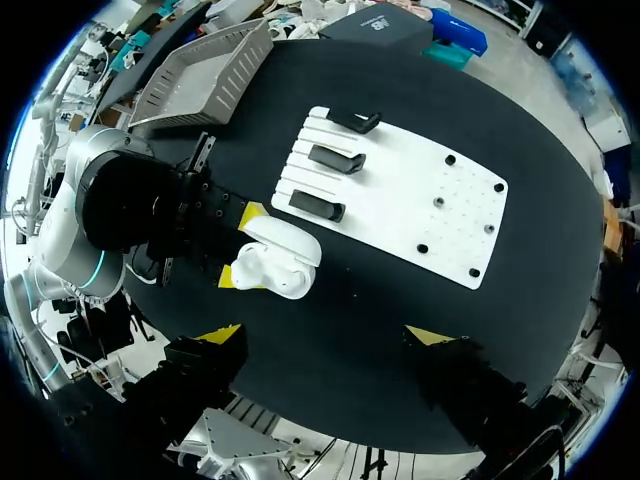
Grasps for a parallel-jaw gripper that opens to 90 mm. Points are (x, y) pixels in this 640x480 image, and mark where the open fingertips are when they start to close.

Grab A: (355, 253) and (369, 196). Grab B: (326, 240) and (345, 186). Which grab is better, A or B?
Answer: B

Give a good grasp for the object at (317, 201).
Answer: [[314, 224], [326, 191]]

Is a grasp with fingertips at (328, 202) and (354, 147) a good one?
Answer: No

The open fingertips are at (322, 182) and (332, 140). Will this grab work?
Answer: Yes

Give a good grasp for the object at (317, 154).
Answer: [[332, 179], [344, 148]]

